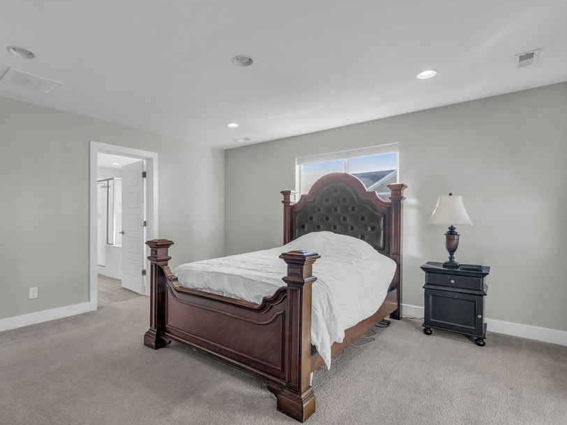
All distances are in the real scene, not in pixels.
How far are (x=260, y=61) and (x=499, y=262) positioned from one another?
3.05 meters

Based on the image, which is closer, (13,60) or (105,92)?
(13,60)

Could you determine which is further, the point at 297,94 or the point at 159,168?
the point at 159,168

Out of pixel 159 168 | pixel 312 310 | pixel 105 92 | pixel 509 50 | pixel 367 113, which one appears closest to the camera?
pixel 312 310

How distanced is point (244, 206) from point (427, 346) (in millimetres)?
3374

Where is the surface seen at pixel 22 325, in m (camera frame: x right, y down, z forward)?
(-2.79, 1.21, 3.12)

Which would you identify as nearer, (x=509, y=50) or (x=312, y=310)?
(x=312, y=310)

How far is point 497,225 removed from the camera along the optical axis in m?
3.42

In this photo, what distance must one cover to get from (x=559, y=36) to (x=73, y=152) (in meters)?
4.58

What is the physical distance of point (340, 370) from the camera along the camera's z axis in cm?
245

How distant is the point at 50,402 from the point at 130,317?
1.76 metres

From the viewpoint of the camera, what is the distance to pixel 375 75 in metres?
2.85

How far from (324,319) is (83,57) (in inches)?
104

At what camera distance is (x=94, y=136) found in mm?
3809

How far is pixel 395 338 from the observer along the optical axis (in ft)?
10.3

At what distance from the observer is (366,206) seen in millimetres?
3967

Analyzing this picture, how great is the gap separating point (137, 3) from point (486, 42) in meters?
2.35

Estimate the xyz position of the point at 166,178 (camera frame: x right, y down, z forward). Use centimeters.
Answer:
(-179, -51, 468)

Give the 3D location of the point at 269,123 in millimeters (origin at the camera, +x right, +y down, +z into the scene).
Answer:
(-203, -1162, 4164)

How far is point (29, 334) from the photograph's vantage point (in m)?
2.93

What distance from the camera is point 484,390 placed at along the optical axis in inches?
88.3

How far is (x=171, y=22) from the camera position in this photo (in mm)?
1979

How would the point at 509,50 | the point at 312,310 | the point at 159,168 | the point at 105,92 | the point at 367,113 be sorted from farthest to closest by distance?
the point at 159,168
the point at 367,113
the point at 105,92
the point at 509,50
the point at 312,310
